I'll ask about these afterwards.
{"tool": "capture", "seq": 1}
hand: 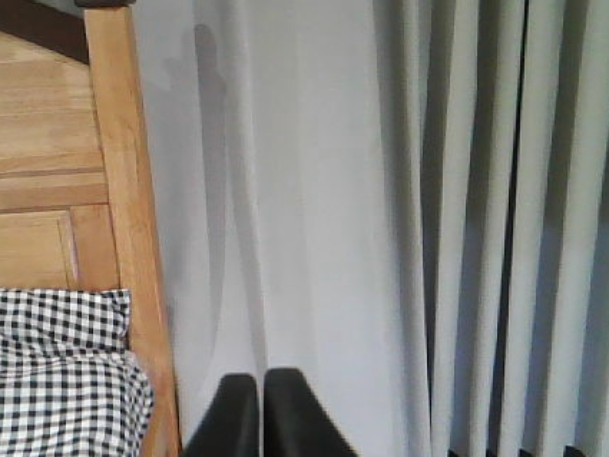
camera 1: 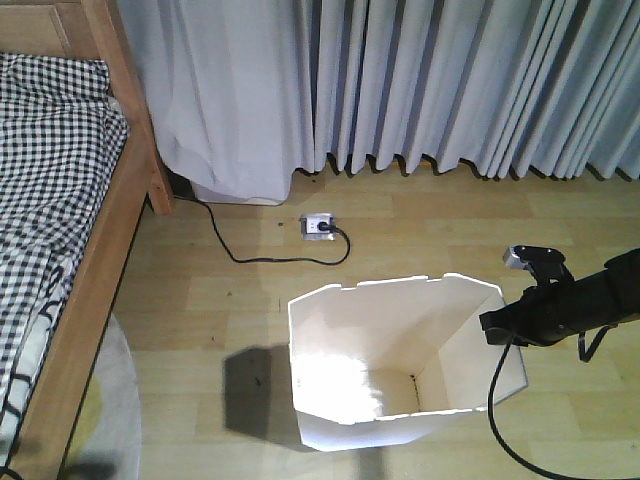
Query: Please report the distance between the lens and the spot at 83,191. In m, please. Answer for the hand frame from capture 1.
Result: 1.1 metres.
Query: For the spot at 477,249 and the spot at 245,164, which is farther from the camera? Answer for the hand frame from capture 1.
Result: The spot at 477,249.
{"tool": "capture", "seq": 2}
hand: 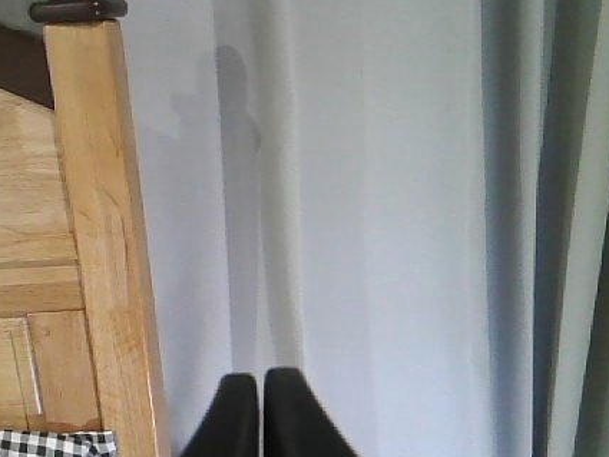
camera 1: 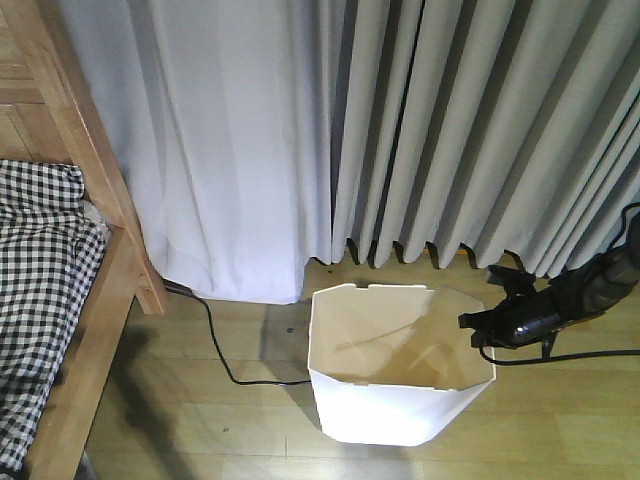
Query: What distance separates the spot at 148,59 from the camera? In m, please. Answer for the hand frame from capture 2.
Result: 0.8 metres.
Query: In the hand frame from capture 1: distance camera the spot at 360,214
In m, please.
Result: 1.2 metres.
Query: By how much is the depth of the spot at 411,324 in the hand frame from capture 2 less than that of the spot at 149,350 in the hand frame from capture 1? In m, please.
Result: 0.3 metres.
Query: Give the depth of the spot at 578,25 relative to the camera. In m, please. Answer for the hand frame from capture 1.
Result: 1.3 metres.
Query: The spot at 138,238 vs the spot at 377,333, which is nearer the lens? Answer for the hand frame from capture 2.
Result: The spot at 138,238.
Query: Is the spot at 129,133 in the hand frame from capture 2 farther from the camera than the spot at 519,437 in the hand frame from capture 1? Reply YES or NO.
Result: NO.
